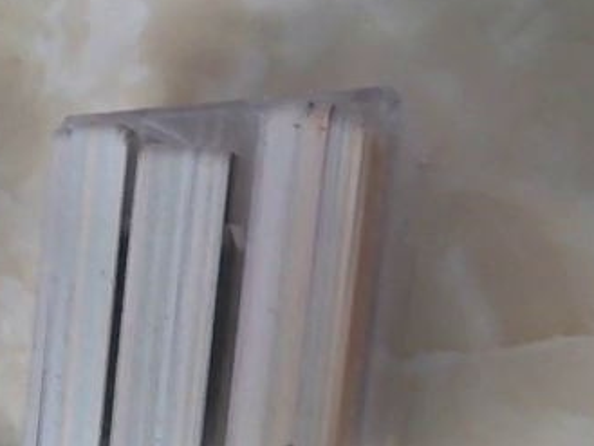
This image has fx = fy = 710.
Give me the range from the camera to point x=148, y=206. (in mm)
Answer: 133 mm
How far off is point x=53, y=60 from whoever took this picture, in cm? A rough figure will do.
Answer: 25 cm
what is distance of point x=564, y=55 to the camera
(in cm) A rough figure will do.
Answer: 16 cm
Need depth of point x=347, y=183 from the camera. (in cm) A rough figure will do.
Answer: 12 cm
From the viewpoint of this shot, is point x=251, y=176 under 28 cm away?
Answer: yes
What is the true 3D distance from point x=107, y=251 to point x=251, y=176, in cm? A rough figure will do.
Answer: 3 cm
